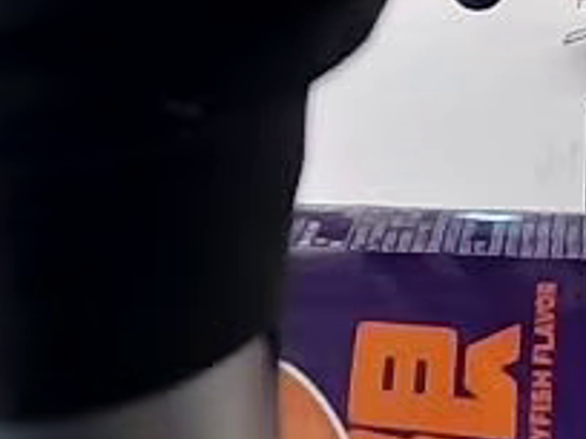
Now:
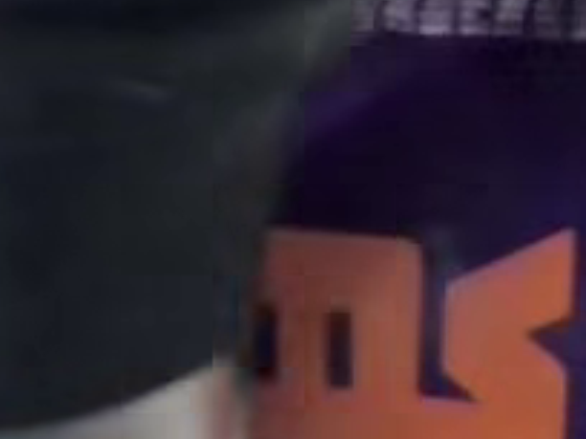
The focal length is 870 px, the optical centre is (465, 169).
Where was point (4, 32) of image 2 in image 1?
on the gripper
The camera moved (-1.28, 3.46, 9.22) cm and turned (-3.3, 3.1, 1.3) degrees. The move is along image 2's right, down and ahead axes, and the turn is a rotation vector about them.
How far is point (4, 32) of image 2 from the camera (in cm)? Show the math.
Match in image 1: it moves with the camera, so can't triangulate
Estimated depth: about 4.5 cm
